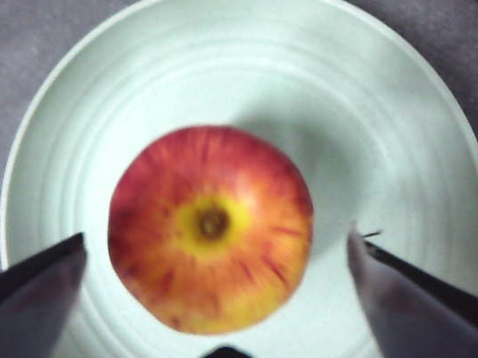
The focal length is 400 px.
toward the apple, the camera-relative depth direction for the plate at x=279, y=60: closer
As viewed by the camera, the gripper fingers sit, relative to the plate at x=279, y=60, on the left.
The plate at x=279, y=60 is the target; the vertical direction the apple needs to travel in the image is up.
